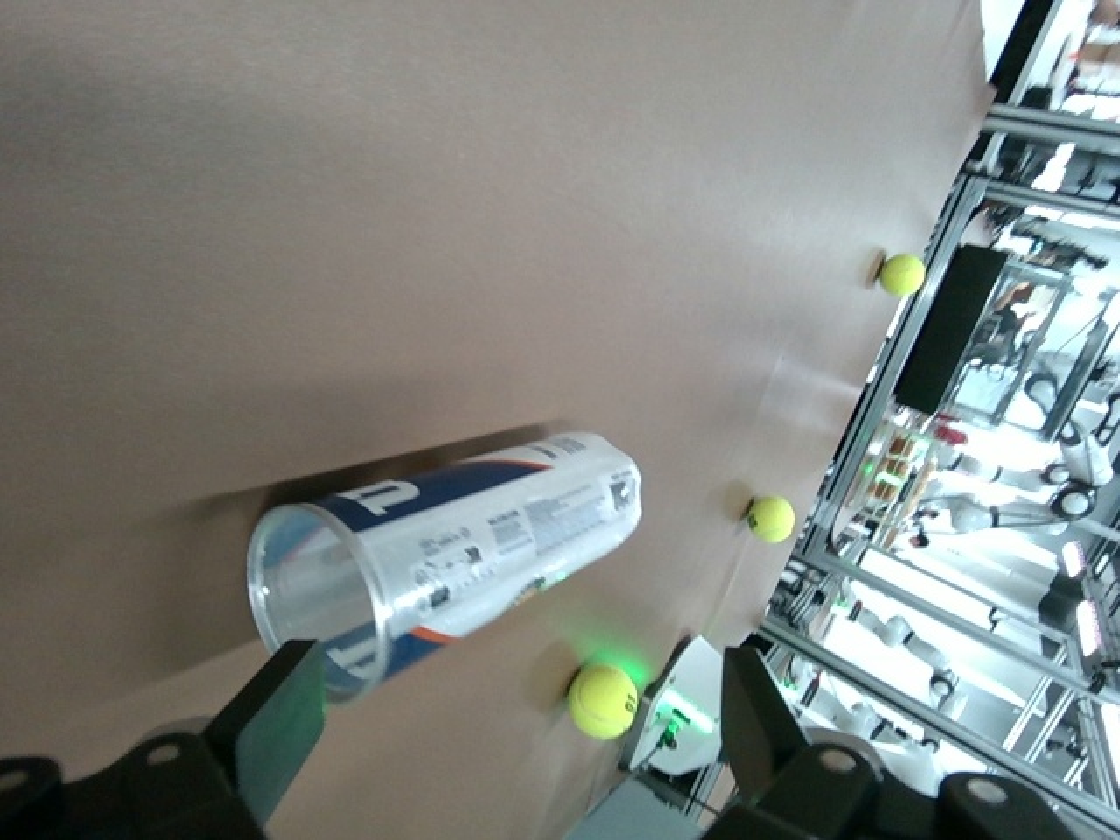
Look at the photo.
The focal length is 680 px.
Prompt: How far are the can at x=387, y=569 and the ball at x=601, y=695 from each other, in millimeters? Leave out the unit.
Response: 450

Prompt: Edge to edge, how wide is the can, in millimeters? Leave out the unit.
Response: 69

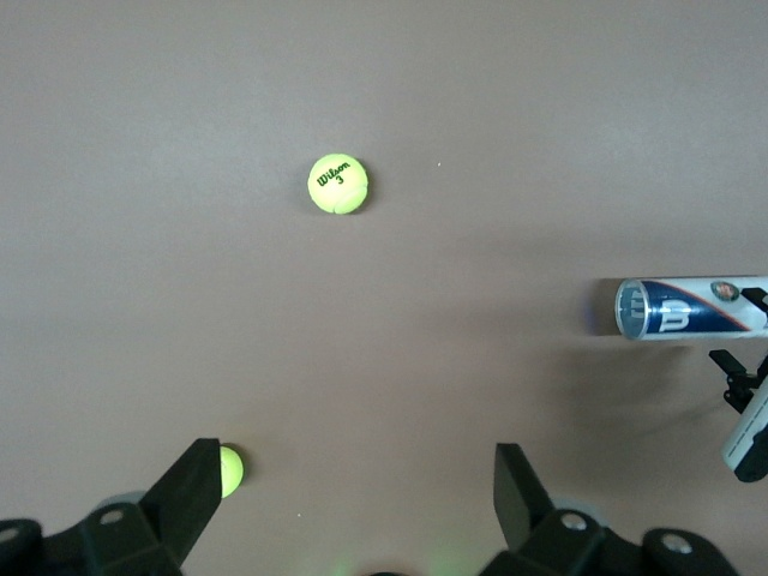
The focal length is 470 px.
Prompt: How far are the can at x=657, y=309 and the ball at x=337, y=183 from each other, in millimeters? Leave out the unit.
Response: 367

